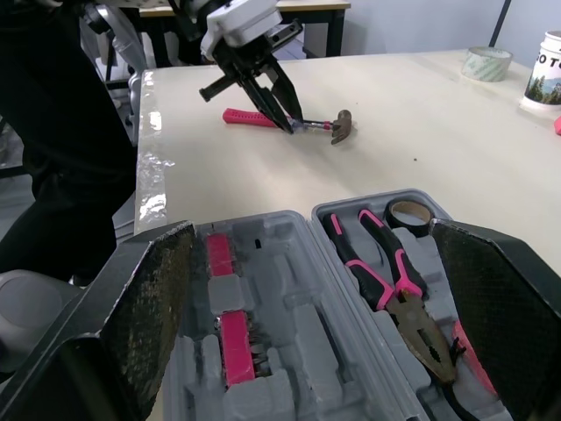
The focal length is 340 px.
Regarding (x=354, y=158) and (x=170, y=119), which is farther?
(x=170, y=119)

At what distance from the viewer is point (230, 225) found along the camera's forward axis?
0.293m

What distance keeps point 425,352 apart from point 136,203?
0.295m

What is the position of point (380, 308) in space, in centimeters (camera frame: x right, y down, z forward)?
(6.8, 6.5, 23.1)

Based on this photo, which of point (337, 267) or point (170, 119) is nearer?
point (337, 267)

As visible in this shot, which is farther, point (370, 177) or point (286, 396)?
point (370, 177)

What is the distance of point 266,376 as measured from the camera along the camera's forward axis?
19.9 centimetres

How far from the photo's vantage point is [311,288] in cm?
24.9

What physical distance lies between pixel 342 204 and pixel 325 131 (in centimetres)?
18.2

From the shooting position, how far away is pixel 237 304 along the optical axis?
0.233 metres

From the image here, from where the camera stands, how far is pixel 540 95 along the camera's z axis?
50.7cm

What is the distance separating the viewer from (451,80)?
0.633 m

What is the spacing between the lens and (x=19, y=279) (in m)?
0.357

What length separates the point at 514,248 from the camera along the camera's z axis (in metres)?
0.071

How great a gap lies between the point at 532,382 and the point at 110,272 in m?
0.081

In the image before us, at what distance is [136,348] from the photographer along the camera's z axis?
0.063m

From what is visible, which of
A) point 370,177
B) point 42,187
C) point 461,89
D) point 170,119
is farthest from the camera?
point 42,187

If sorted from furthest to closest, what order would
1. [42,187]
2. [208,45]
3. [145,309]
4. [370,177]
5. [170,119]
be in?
[42,187], [170,119], [370,177], [208,45], [145,309]

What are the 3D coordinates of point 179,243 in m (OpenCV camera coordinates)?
(-0.026, 0.008, 0.087)

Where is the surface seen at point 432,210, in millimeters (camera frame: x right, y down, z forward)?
(138, -1, 311)

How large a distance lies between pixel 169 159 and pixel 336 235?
0.777 ft

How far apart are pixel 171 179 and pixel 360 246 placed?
8.76 inches

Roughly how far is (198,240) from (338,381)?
0.156 m
